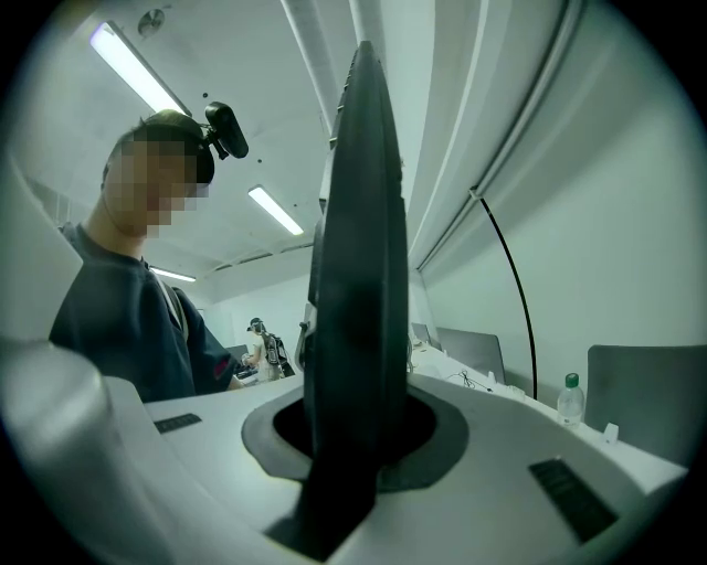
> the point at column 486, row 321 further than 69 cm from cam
Yes.
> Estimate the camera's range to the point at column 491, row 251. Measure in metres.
Around 0.815 m.
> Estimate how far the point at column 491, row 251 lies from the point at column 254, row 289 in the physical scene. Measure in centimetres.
Around 354.8 cm.
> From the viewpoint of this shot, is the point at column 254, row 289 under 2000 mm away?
No.
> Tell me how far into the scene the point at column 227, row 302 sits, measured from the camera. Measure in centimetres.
Around 298.8 cm.
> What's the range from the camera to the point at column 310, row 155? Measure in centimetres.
Around 166.2 cm.
